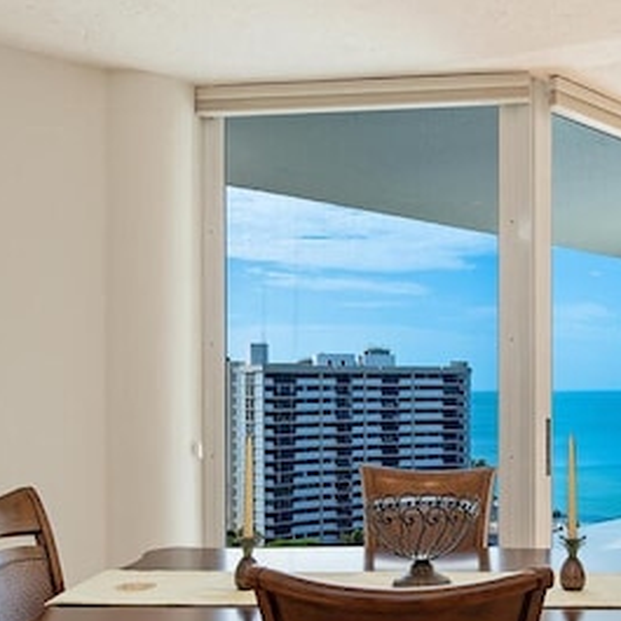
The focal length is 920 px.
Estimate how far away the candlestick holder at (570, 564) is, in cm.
203.5
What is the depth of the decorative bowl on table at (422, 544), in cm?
254.3
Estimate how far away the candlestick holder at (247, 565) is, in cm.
205.4
